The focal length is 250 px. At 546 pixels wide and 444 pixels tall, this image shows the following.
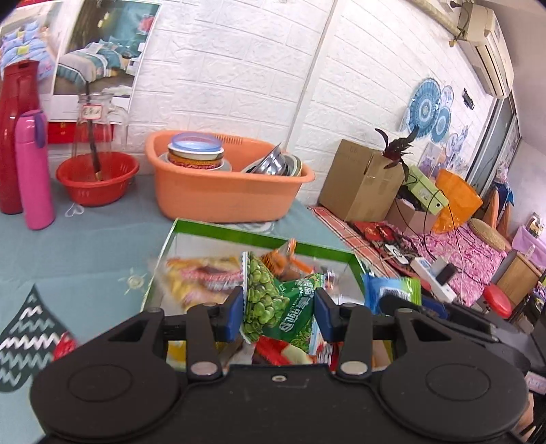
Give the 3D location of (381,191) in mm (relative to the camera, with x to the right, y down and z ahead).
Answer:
(360, -149, 841)

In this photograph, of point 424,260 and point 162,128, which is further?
point 424,260

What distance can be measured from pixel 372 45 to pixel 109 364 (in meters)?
0.944

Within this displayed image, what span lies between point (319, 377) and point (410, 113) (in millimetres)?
1155

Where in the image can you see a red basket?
[97,178]

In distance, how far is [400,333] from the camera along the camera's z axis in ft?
0.255

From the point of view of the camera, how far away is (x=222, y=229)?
34.5 cm

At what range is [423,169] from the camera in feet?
3.991

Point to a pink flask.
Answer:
[32,170]

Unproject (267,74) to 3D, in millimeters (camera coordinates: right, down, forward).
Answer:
(-33, -411, 563)

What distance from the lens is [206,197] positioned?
1.342 feet

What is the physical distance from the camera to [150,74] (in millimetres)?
424

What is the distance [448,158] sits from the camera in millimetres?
1308

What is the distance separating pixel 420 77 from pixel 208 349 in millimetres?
1187

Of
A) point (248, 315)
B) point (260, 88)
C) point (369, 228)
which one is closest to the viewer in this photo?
point (248, 315)

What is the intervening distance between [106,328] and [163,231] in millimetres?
210

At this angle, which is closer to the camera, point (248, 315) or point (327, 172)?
point (248, 315)

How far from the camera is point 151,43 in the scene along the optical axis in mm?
377

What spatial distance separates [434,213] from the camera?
0.915m

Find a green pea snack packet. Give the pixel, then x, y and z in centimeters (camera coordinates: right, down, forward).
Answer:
(276, 303), at (-0.2, 3.8, 13.6)

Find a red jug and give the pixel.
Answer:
(9, 136)

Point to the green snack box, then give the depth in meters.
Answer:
(238,234), 0.353 meters

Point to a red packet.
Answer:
(65,345)
